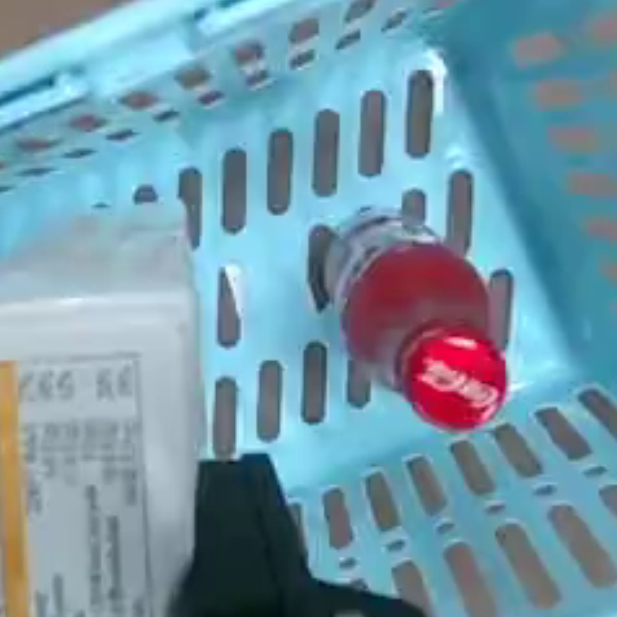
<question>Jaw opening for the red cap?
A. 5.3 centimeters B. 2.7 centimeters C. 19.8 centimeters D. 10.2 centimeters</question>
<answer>B</answer>
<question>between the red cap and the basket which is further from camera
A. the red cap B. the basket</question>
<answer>B</answer>
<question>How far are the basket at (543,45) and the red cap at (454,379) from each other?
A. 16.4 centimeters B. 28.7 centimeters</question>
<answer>A</answer>
